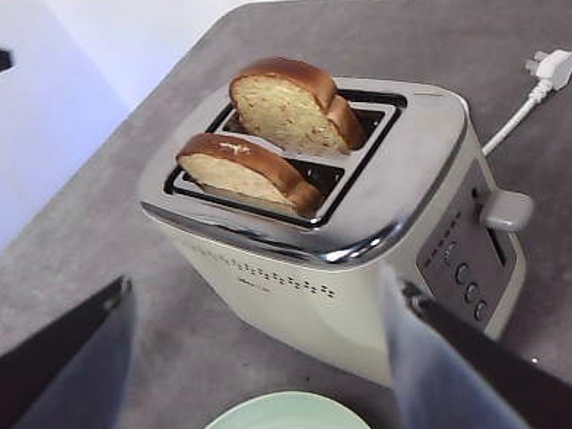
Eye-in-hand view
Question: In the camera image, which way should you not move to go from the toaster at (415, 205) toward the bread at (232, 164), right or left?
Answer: right

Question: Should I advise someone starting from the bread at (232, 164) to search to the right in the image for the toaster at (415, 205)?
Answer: yes

